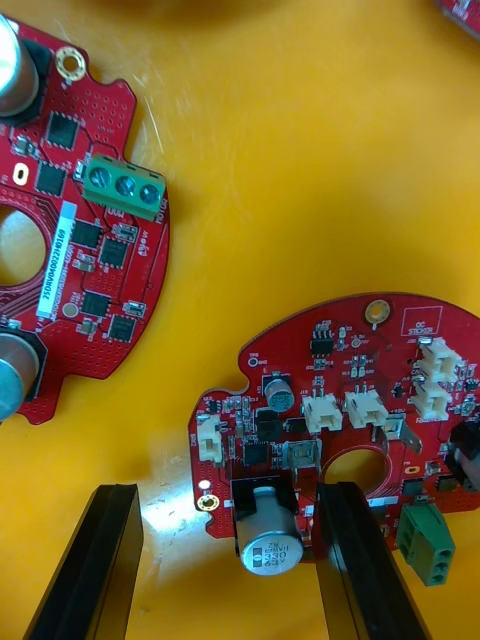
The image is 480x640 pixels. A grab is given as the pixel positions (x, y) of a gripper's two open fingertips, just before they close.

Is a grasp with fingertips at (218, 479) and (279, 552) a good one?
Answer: Yes

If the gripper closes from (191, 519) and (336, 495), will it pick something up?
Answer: Yes

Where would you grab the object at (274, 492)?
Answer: [[191, 518], [335, 506]]

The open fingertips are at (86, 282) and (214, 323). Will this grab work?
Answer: No

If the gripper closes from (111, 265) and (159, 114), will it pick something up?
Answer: Yes

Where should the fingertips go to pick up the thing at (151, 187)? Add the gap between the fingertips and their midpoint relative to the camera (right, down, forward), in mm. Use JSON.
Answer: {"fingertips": [[104, 258], [148, 115]], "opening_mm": 33, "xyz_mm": [-23, -27, 88]}

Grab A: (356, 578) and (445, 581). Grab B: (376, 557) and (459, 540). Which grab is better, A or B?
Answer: B

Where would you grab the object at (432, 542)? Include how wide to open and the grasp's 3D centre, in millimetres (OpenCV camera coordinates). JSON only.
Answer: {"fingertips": [[370, 533], [465, 536]], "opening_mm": 31, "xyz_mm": [57, 67, 117]}

